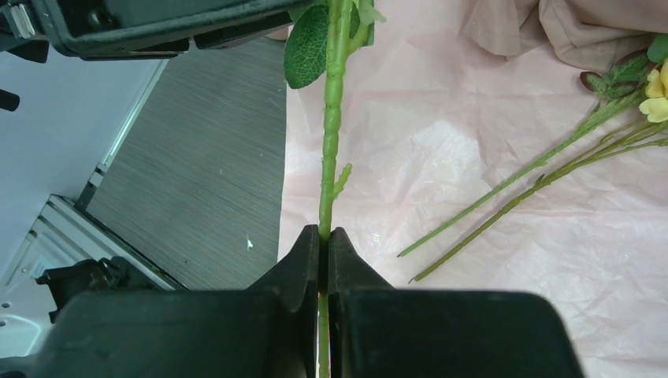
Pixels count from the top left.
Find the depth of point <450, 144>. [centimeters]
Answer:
Roughly 39.0 centimeters.
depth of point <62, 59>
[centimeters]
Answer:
It's 54.2 centimeters away.
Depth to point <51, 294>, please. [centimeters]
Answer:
Approximately 35.6 centimeters.
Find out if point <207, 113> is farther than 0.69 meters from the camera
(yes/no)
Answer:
no
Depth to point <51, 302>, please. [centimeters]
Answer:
35.1 centimeters or so.
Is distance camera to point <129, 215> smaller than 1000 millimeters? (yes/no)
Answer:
yes
